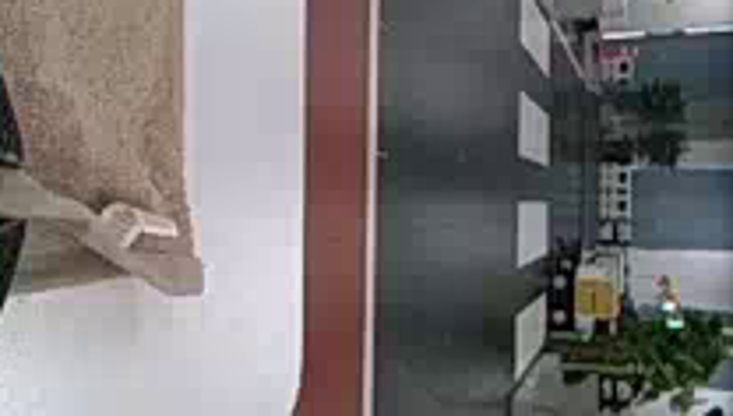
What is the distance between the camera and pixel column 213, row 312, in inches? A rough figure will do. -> 14
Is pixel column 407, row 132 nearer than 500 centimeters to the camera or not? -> yep
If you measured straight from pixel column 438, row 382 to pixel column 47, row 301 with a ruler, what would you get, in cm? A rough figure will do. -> 407
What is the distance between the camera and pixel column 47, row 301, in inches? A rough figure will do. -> 10
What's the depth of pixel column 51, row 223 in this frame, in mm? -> 254
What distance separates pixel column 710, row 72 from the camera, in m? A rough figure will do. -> 13.66
